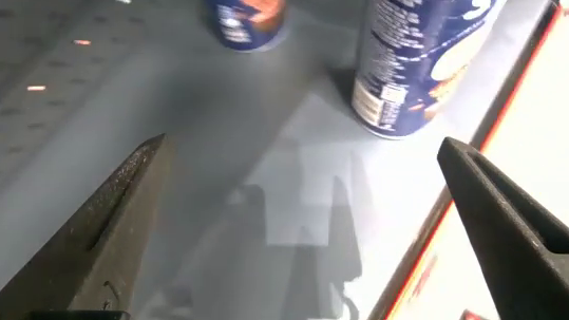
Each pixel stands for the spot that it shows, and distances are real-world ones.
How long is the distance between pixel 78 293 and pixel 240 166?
0.187 m

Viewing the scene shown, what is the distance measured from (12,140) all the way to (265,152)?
192mm

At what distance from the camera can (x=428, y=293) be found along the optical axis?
21.6 centimetres

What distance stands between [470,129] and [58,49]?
0.307 metres

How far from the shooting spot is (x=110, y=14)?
0.911 ft

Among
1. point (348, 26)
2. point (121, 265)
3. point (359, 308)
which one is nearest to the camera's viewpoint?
point (121, 265)

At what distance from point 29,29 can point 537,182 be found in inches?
14.26

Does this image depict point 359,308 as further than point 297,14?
No

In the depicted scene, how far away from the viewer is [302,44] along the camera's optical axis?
0.287 meters

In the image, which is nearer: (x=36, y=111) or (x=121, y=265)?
(x=121, y=265)

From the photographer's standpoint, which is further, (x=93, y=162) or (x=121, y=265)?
(x=93, y=162)

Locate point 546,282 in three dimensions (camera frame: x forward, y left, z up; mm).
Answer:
(75, -56, -26)

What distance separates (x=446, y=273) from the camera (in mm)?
222

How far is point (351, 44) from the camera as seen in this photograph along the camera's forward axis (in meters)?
0.284

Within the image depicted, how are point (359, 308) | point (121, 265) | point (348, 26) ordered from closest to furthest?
point (121, 265), point (359, 308), point (348, 26)

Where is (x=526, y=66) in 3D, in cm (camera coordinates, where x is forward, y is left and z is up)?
(26.8, -18.3, 7.1)

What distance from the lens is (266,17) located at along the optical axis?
0.264m

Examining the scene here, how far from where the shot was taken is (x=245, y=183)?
24.7cm

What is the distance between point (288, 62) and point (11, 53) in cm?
19.5

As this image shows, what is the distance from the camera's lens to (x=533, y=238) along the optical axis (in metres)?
0.081

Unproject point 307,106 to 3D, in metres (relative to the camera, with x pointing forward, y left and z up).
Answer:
(0.266, -0.018, 0.041)

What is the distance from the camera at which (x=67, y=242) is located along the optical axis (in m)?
0.077

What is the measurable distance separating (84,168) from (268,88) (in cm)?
15.4
